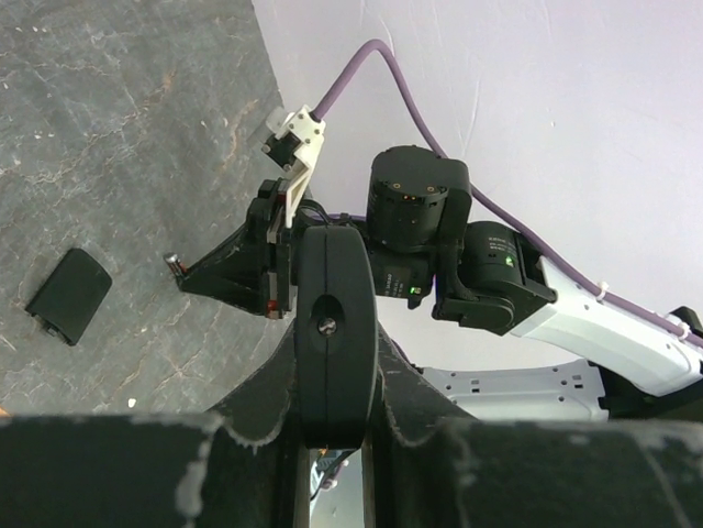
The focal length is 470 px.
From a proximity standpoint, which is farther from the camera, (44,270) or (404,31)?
(404,31)

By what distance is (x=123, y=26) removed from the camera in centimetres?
40.0

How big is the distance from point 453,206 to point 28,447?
305mm

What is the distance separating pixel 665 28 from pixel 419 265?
534mm

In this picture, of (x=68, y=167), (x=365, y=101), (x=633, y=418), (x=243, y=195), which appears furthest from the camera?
(x=365, y=101)

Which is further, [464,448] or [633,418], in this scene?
[633,418]

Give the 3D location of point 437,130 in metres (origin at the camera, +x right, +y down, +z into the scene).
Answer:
(0.132, -0.205, 0.727)

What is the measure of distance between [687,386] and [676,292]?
1.274 feet

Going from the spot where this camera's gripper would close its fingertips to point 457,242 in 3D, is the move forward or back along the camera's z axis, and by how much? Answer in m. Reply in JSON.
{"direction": "forward", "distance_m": 0.193}

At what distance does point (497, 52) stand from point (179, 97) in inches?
17.68

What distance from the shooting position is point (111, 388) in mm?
328

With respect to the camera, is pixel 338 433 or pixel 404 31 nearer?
pixel 338 433

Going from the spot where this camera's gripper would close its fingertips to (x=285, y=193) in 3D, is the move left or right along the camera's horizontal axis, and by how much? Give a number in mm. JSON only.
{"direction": "left", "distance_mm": 43}

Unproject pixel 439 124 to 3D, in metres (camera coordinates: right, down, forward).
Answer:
(0.134, -0.212, 0.722)

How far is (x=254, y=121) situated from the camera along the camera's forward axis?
1.966 ft

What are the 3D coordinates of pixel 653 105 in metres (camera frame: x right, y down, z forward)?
(0.413, -0.218, 0.648)

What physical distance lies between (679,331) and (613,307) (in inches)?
3.22

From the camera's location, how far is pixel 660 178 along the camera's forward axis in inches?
26.85

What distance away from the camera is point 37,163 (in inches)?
11.88

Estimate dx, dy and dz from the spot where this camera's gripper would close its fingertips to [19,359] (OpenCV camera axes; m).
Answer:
(-0.189, 0.036, 0.121)

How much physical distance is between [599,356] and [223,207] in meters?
0.39

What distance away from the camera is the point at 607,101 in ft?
2.16

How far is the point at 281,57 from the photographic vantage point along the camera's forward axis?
0.70 m

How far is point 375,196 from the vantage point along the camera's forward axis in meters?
0.32

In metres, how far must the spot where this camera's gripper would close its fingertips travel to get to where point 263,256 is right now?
0.22

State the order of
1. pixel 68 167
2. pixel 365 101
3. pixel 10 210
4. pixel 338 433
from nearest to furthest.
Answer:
pixel 338 433 → pixel 10 210 → pixel 68 167 → pixel 365 101

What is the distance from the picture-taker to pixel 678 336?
422 millimetres
